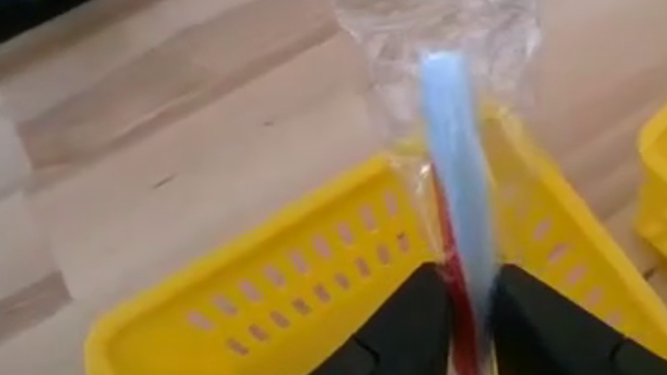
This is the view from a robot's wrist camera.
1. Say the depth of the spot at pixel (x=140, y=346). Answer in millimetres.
I'd estimate 147 millimetres.
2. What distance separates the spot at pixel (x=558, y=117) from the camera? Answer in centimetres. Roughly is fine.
The camera is 20 centimetres from the spot at pixel (x=558, y=117).
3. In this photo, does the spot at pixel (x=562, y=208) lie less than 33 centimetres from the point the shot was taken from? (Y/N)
Y.
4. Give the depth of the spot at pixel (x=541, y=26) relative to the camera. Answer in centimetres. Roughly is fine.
The camera is 22 centimetres from the spot at pixel (x=541, y=26).
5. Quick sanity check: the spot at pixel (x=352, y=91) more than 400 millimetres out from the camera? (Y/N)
N.
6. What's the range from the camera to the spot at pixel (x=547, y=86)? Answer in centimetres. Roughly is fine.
I'd say 21 centimetres.
